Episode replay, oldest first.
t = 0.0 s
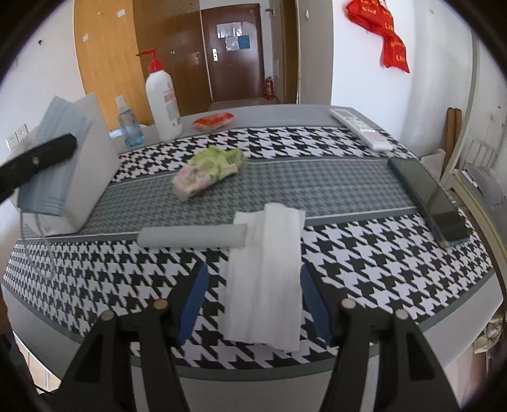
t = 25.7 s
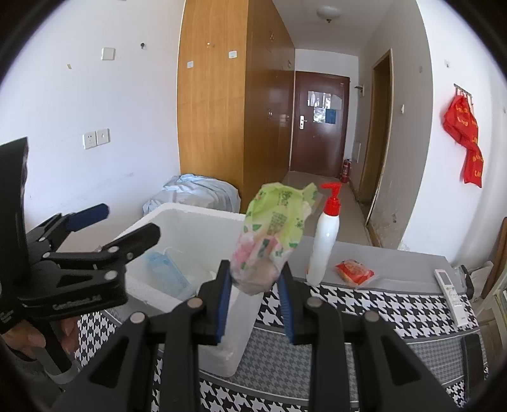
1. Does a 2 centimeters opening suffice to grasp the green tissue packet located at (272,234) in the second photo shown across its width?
no
